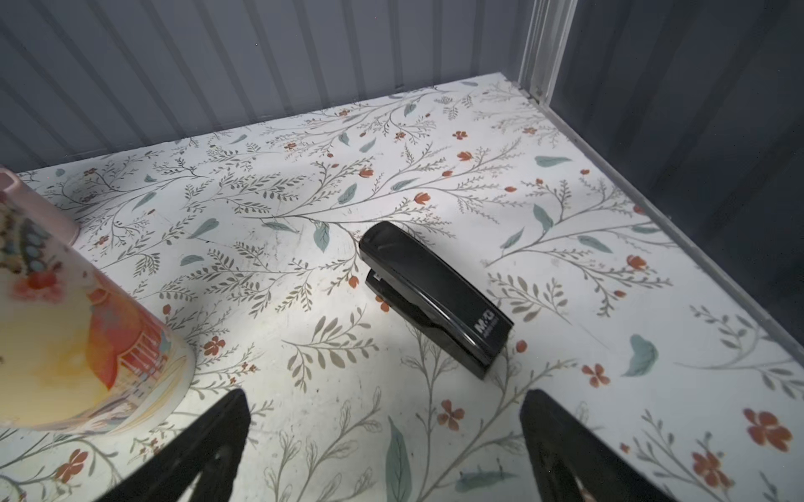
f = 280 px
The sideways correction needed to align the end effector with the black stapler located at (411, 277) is 0.011 m to the right.
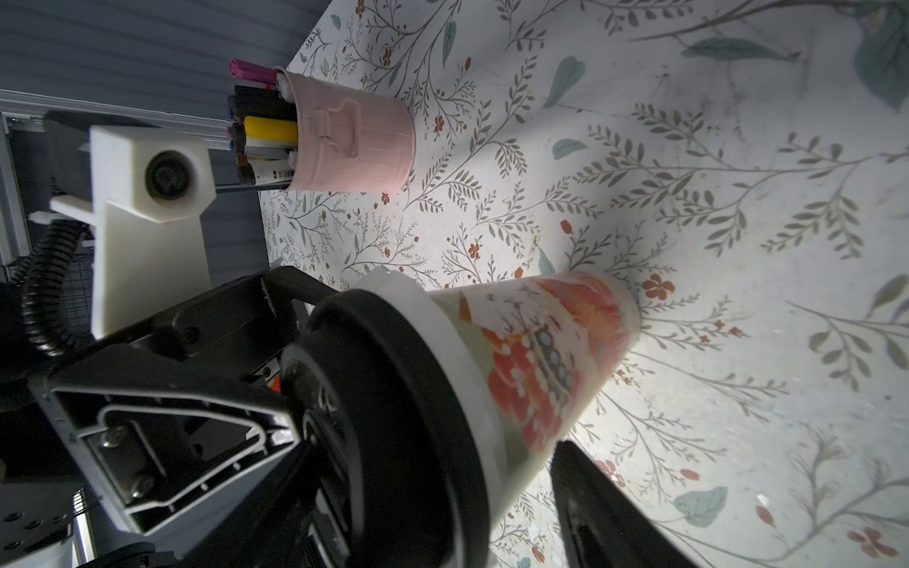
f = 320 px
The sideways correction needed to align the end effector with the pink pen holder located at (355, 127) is 0.077 m to the left.
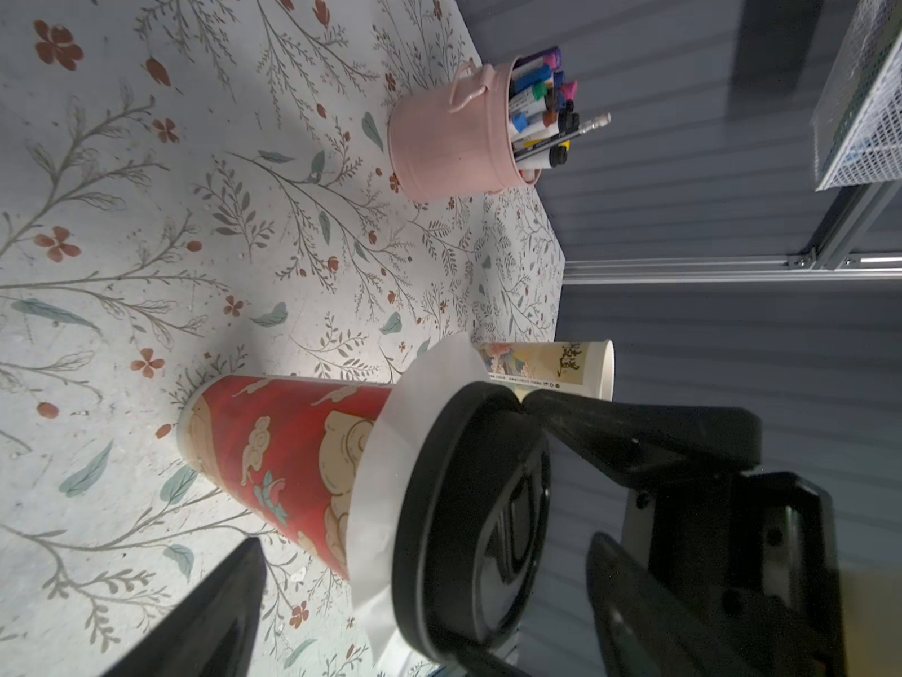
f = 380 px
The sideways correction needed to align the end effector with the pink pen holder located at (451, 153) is 0.025 m to the right.
